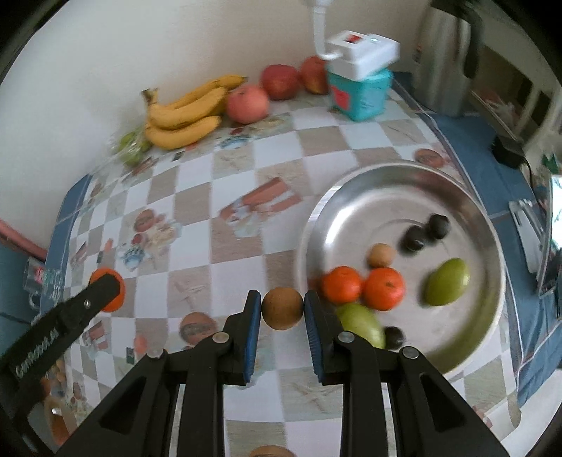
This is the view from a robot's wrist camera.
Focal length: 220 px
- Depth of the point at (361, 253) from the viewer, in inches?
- roughly 8.4 in
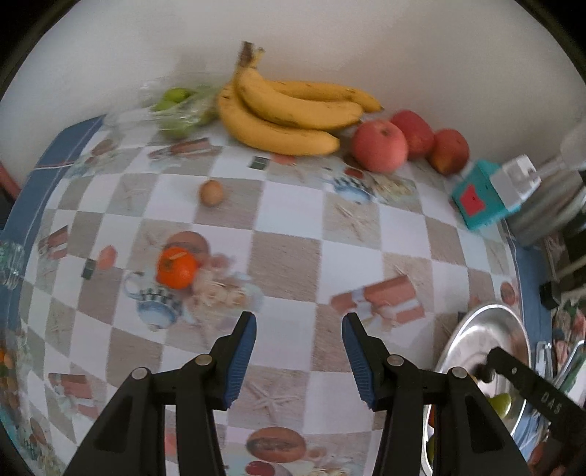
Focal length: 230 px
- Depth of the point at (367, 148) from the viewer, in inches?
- roughly 9.3 in
